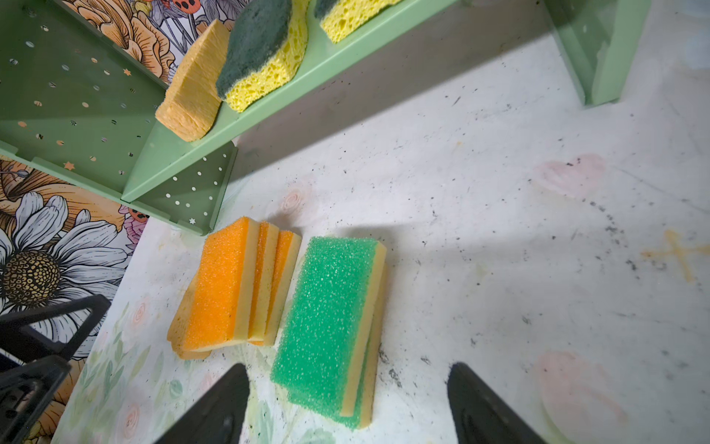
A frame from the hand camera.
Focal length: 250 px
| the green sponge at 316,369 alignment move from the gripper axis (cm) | 2.0 to the left, 7.0 down |
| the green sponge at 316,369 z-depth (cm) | 17.5 |
